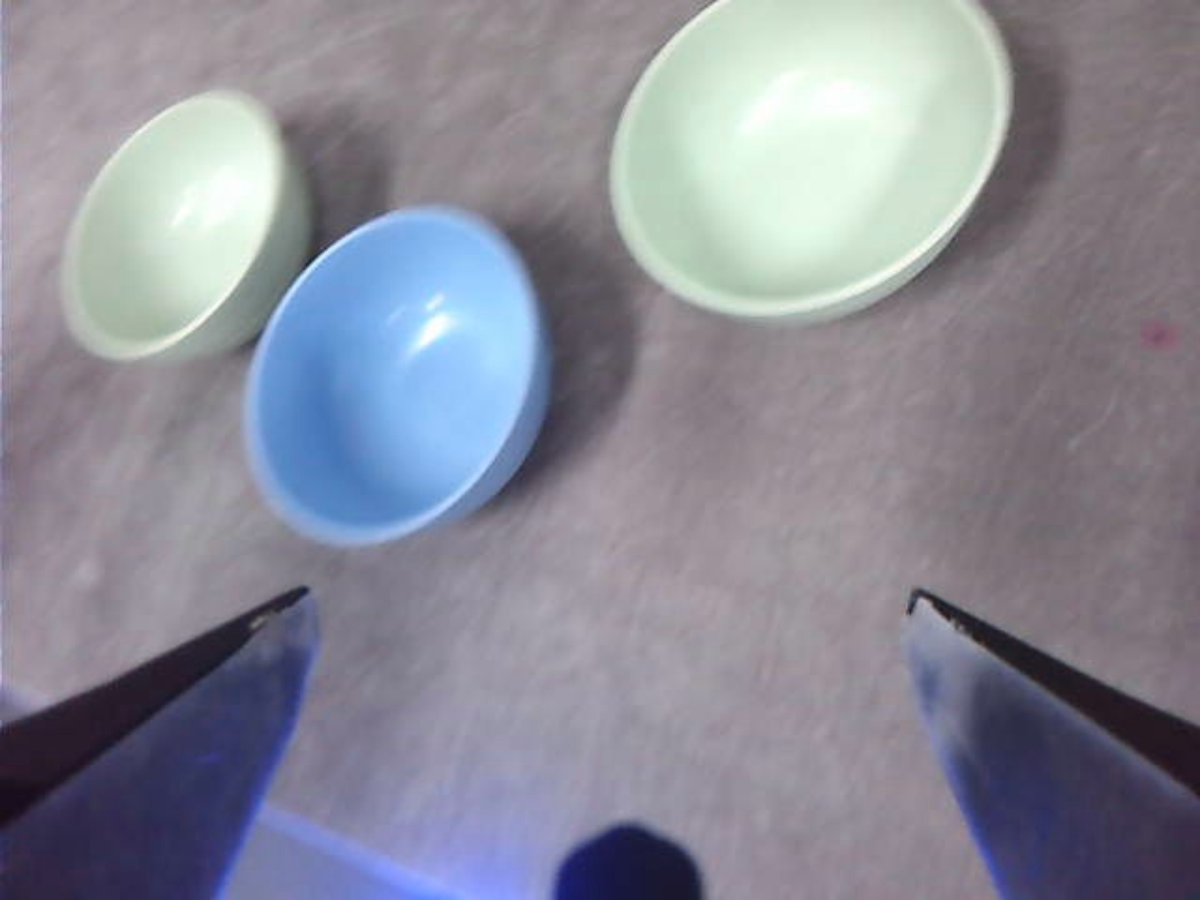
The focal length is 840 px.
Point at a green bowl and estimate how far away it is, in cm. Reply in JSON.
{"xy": [807, 149], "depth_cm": 35.0}
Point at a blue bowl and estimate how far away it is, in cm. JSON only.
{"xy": [398, 394], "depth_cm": 39.4}
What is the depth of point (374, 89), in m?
0.46
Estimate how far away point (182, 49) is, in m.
0.54
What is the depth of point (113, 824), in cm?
7.3
